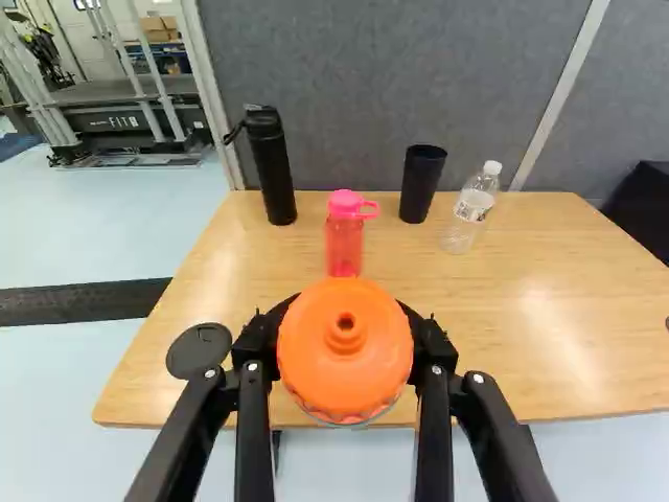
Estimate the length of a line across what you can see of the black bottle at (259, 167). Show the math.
Actual size: about 25.4 cm
Edges: (247, 104), (271, 223)
Apparent size = sqrt((271 - 247)^2 + (223 - 104)^2) = 121 px
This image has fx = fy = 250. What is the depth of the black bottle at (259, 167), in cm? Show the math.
Distance = focal length * actual size / apparent size = 250 * 25.4 / 121 = 52.5 cm
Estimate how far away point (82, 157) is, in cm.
260.2
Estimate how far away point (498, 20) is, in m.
0.522
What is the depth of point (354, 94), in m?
0.612
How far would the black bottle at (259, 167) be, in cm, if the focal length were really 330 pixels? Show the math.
Distance = focal length * actual size / apparent size = 330 * 25.4 / 121 = 69.3 cm
